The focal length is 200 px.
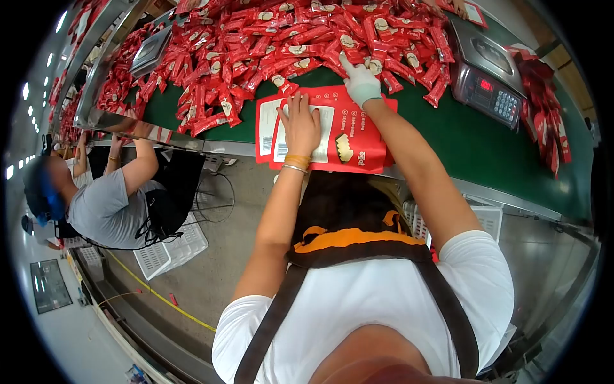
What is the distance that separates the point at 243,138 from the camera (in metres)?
0.55

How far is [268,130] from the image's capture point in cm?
52.1

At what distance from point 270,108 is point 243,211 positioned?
0.84m

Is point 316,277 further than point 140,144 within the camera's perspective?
No

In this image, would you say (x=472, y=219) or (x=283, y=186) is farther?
(x=283, y=186)

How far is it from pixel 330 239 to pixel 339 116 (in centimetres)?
31.4

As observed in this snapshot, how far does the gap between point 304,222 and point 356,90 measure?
36.7 centimetres

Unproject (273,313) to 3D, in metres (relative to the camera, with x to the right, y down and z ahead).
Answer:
(-0.041, 0.155, 0.213)

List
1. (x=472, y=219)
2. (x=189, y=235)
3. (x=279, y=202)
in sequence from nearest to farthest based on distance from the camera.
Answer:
(x=472, y=219) → (x=279, y=202) → (x=189, y=235)

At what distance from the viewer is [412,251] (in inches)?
9.16

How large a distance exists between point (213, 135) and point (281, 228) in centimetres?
39.2

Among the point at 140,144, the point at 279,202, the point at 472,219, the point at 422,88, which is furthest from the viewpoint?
the point at 140,144

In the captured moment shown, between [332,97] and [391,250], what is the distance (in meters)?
0.42

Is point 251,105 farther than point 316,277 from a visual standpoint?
Yes

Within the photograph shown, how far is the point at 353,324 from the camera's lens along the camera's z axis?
6.89 inches

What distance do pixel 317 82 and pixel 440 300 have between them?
1.940 ft

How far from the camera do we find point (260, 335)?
190 mm

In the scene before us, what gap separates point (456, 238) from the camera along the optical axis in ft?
0.65

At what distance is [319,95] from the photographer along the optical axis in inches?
19.81

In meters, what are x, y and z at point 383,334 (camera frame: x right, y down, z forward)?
(0.079, 0.146, 0.150)

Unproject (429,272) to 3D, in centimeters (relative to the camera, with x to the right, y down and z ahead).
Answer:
(15.4, 10.1, 19.6)

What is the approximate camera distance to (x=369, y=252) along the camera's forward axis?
246mm

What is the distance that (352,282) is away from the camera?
0.23 meters
